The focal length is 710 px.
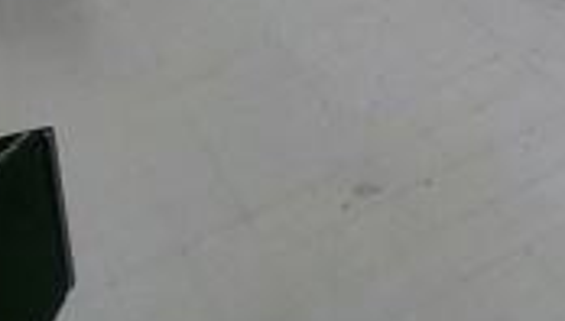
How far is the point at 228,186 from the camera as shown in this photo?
0.251 m

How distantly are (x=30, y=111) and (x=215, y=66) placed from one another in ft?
0.256

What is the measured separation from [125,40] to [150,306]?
14.3 centimetres

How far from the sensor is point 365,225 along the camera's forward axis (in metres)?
0.229

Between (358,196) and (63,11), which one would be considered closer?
(358,196)

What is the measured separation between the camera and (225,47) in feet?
1.001

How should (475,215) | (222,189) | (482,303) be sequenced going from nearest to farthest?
1. (482,303)
2. (475,215)
3. (222,189)

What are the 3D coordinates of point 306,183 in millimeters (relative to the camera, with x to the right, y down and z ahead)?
(9, 8, 245)

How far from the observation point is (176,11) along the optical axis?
33.1 cm

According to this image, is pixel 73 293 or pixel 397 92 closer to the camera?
pixel 73 293

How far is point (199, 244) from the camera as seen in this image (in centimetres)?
23.5

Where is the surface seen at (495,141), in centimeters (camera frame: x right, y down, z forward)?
(7.5, -0.7, 24.4)

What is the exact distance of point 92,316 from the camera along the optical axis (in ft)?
0.732

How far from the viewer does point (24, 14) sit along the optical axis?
0.349m

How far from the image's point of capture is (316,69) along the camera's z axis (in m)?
0.286

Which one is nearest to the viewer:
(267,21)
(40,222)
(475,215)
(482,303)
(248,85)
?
(40,222)

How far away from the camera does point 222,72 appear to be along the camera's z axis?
0.294 meters

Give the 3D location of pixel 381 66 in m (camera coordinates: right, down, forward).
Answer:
(0.040, -0.038, 0.280)

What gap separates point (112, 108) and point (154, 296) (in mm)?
95

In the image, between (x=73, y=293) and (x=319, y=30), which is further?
(x=319, y=30)

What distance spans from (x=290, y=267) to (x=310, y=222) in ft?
0.059

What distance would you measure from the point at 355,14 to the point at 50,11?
5.94 inches

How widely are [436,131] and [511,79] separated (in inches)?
1.56
